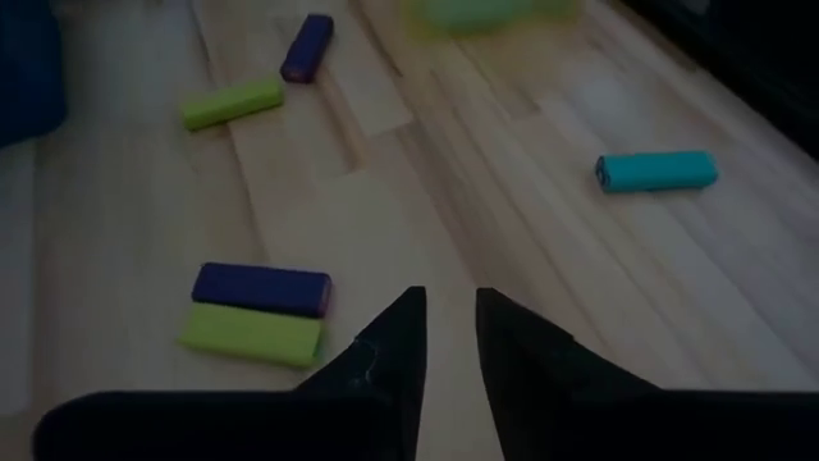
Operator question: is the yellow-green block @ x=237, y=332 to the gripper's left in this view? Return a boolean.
true
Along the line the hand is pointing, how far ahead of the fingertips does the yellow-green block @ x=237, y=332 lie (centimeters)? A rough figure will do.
Close to 9 cm.
